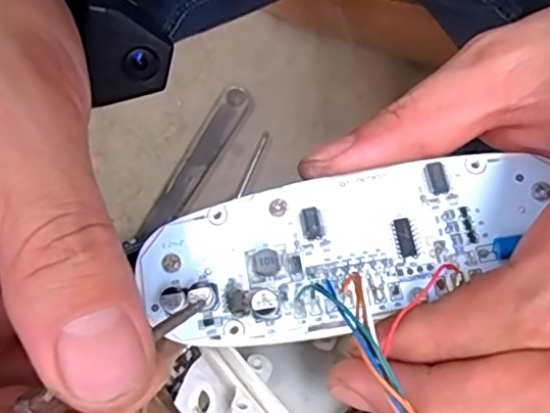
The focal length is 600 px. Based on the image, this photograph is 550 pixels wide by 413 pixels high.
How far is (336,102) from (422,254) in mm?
579

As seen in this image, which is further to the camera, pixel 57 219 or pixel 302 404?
pixel 302 404

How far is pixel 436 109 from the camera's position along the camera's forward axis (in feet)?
0.535

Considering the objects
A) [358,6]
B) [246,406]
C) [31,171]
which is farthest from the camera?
[358,6]

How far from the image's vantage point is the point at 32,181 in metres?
0.109

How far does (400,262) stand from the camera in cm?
15.3

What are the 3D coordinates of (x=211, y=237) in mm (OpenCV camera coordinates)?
(-17, 8, 160)

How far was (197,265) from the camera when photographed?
15.7 cm

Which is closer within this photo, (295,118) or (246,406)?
(246,406)

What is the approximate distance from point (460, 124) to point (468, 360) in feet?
0.204

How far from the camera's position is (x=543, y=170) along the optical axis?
158 millimetres

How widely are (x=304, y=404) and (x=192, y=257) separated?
0.049 metres

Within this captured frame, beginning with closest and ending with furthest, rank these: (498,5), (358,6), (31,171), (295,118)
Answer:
1. (31,171)
2. (498,5)
3. (358,6)
4. (295,118)

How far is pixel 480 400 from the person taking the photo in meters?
0.131

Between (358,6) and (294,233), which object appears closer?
(294,233)

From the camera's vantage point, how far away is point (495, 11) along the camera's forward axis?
385 mm

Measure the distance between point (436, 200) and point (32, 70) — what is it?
0.333 feet

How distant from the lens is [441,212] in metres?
0.157

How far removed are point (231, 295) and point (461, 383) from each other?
5.8 cm

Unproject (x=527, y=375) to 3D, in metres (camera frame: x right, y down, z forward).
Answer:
(0.054, 0.036, 0.129)

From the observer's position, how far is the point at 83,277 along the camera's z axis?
0.109m

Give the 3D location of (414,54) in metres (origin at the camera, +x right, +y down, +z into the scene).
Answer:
(0.149, -0.161, 0.643)

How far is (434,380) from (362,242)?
0.038 metres
